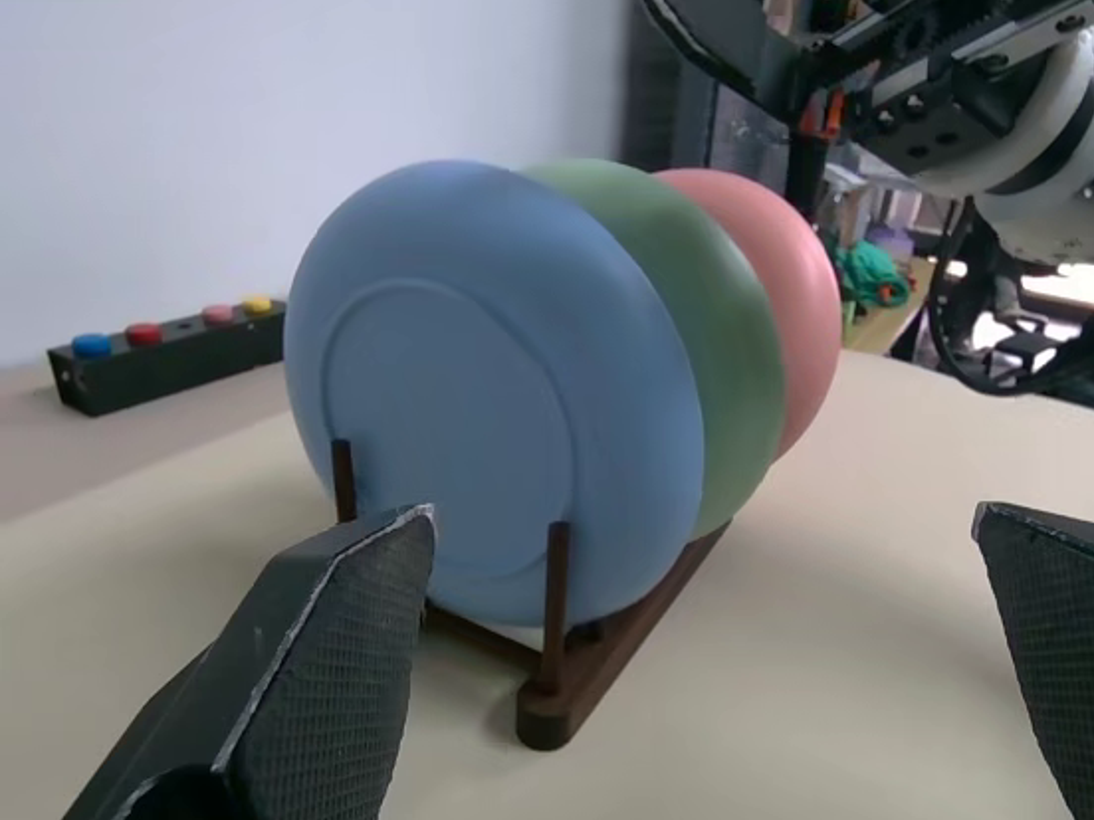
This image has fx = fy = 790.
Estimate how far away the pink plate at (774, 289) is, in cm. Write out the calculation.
True span ~ 12.7 cm
Opposite edges: (724, 172), (822, 400)
Apparent span = sqrt((822 - 724)**2 + (400 - 172)**2) = 248 px
Distance = focal length * true span / apparent span = 790 * 12.7 / 248 = 40.5 cm
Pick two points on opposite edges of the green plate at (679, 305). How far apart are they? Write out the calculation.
True span ~ 14.5 cm
Opposite edges: (613, 163), (761, 480)
Apparent span = sqrt((761 - 613)**2 + (480 - 163)**2) = 350 px
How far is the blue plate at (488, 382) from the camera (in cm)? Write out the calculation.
True span ~ 17.1 cm
Opposite edges: (330, 218), (667, 567)
Apparent span = sqrt((667 - 330)**2 + (567 - 218)**2) = 485 px
Distance = focal length * true span / apparent span = 790 * 17.1 / 485 = 27.9 cm
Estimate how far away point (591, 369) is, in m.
0.246
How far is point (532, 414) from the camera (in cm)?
25.9
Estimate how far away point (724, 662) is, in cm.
34.1
